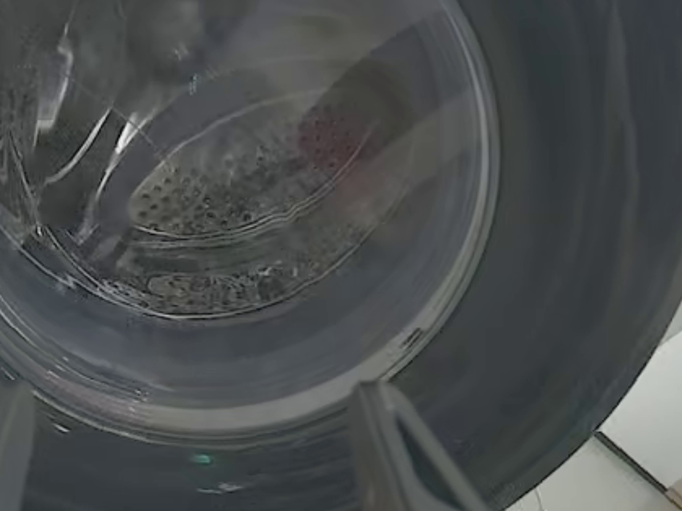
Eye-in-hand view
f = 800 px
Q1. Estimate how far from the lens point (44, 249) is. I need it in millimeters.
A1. 437

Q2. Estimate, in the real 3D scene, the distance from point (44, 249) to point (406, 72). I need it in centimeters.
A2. 21.9

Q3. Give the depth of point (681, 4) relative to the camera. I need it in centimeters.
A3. 34.4

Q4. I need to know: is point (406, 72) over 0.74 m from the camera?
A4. No.

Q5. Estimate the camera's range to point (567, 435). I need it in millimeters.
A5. 413

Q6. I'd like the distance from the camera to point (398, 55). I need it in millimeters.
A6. 402

